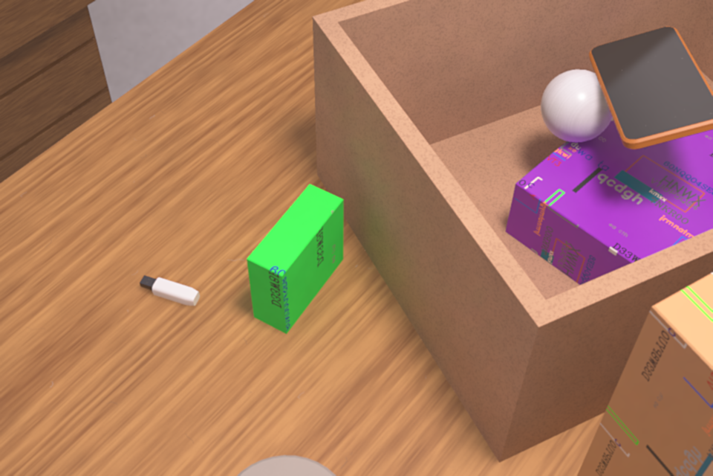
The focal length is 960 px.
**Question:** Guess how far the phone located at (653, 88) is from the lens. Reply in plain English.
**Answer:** The phone located at (653, 88) sits about 27 in away.

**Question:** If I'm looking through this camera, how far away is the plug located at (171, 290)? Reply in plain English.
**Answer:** Roughly 29 in from the viewpoint.

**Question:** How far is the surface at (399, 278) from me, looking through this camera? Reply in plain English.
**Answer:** It's 28 in away.

